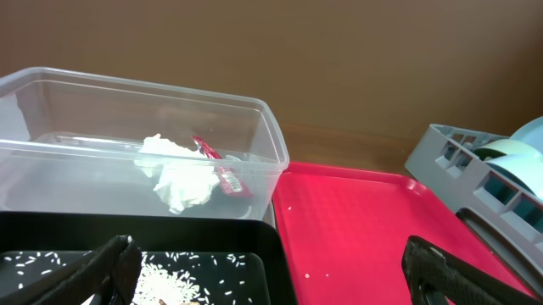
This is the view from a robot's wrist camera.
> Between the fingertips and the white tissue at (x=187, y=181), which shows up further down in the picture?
the fingertips
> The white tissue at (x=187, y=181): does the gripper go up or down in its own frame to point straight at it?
down
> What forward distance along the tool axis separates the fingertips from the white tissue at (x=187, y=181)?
~16.3 centimeters
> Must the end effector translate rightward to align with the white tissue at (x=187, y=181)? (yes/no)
no
